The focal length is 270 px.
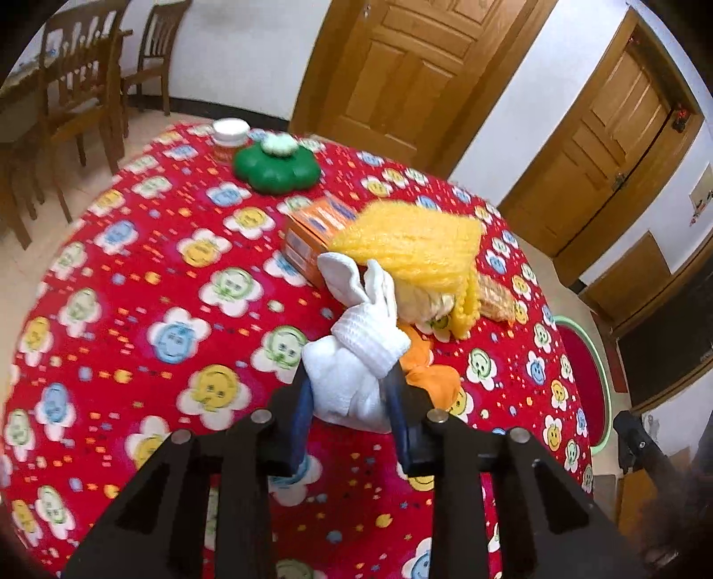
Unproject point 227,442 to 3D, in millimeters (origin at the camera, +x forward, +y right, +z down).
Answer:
(62, -35, 41)

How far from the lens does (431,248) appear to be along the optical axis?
0.462 ft

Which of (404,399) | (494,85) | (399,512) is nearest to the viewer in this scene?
(404,399)

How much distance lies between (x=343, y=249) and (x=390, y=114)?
1635 millimetres

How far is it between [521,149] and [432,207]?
1325 mm

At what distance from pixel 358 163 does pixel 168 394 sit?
336 millimetres

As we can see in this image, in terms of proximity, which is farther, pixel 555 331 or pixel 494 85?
pixel 494 85

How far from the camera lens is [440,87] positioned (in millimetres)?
1164

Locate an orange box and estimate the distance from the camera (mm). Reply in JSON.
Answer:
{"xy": [312, 232], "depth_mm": 173}

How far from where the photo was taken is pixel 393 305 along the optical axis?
0.13m

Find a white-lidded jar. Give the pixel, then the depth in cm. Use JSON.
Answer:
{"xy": [230, 136], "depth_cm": 23.2}

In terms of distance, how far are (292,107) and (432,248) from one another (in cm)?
159.8

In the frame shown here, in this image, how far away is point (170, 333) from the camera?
0.14m

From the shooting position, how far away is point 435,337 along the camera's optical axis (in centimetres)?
20.9

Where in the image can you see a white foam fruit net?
[357, 356]

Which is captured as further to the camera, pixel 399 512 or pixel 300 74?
pixel 300 74

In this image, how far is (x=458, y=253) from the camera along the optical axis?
0.464 feet

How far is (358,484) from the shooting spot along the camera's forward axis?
129 millimetres

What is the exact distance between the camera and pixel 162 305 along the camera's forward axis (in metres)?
0.15

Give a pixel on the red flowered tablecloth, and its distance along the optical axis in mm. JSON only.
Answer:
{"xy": [134, 312], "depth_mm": 140}

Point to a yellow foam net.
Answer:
(415, 245)

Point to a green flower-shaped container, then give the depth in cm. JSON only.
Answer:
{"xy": [276, 167], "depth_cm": 24.1}

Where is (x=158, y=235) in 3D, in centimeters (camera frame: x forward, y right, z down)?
(17.8, -15.7, -4.7)
